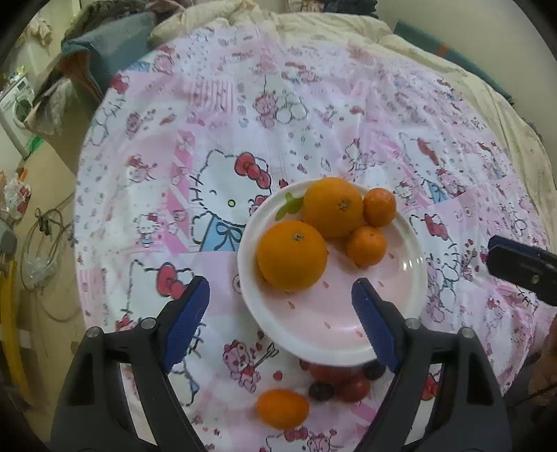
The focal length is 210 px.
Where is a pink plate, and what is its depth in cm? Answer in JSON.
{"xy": [314, 322], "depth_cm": 18.5}
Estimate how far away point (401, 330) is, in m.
0.066
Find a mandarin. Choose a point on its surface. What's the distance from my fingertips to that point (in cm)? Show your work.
Where the fingertips would meet: at (279, 279), depth: about 13.1 cm
Mandarin: at (291, 250), depth: about 16.7 cm
Ahead = object depth - fingertip depth = 16.7 - 13.1 = 3.6 cm
Right of the fingertips: about 0.9 cm
Down from the fingertips: about -1.4 cm
Total distance = sqrt(ahead^2 + right^2 + down^2) = sqrt(3.6^2 + 0.9^2 + (-1.4)^2) = 4.0 cm
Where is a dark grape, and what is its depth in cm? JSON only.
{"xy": [322, 391], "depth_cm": 14.8}
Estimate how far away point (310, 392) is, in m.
0.150
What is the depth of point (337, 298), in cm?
20.0
